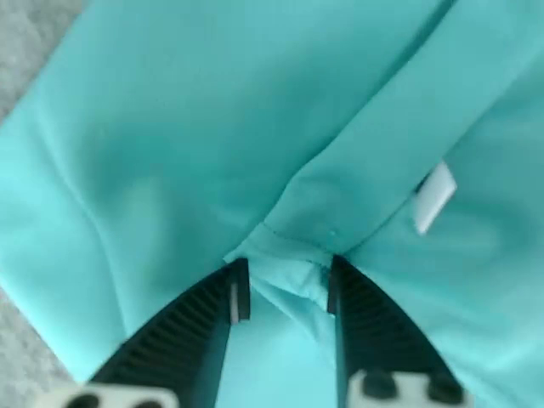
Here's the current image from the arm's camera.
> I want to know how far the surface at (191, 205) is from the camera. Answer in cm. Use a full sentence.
The scene depth at the surface at (191, 205) is 13.7 cm.
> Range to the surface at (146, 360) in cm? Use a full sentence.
The surface at (146, 360) lies at roughly 8.6 cm from the camera.
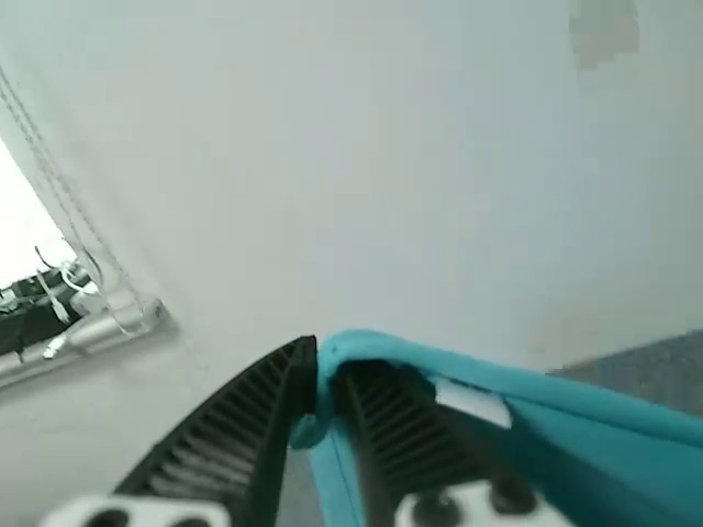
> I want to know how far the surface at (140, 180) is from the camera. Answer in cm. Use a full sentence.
The scene depth at the surface at (140, 180) is 47.4 cm.
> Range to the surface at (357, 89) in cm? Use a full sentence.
The surface at (357, 89) lies at roughly 45.7 cm from the camera.
